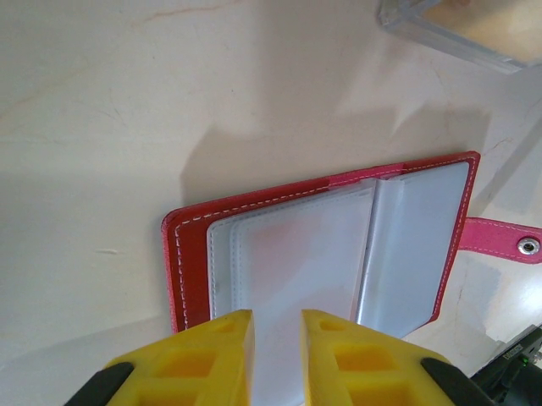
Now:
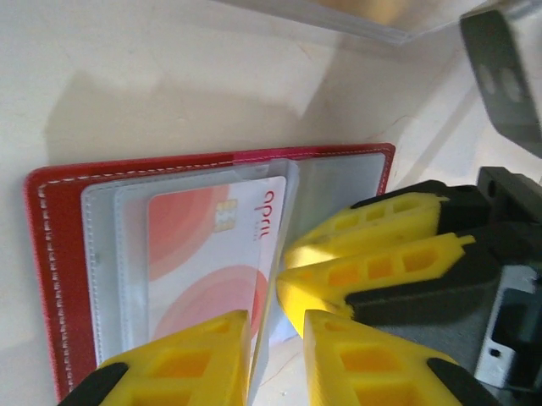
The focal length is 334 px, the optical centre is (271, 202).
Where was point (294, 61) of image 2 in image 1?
[430, 84]
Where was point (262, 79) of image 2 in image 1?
[405, 98]
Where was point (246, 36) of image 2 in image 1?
[400, 61]
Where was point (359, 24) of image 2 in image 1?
[483, 55]
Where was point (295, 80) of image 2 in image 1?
[428, 101]
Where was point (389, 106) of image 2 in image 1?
[495, 130]
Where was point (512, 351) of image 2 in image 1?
out of view
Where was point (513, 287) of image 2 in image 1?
out of view
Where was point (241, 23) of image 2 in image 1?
[399, 50]
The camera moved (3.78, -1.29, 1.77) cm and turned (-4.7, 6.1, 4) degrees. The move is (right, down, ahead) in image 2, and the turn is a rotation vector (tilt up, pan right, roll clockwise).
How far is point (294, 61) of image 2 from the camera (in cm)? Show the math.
Same point in image 1: (430, 84)
Lens distortion: small
Corrected for the turn = (430, 84) rotated by (4.7, -6.1, -4) degrees = (384, 48)
Disparity in x = 384 − 294 = 90 px
Pixels from centre = 384 − 271 = 113 px
Depth = (focal length × move right − pixels from centre × move ahead) / disparity = (334 × 3.78 − 113 × 1.77) / 90 = (1262.52 − 200.01) / 90 = 1062.51 / 90 = 11.8 cm
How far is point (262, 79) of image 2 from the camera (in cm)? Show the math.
Same point in image 1: (405, 98)
Lens distortion: small
Corrected for the turn = (405, 98) rotated by (4.7, -6.1, -4) degrees = (360, 63)
Disparity in x = 360 − 262 = 98 px
Pixels from centre = 360 − 271 = 89 px
Depth = (focal length × move right − pixels from centre × move ahead) / disparity = (334 × 3.78 − 89 × 1.77) / 98 = (1262.52 − 157.53) / 98 = 1104.99 / 98 = 11.3 cm
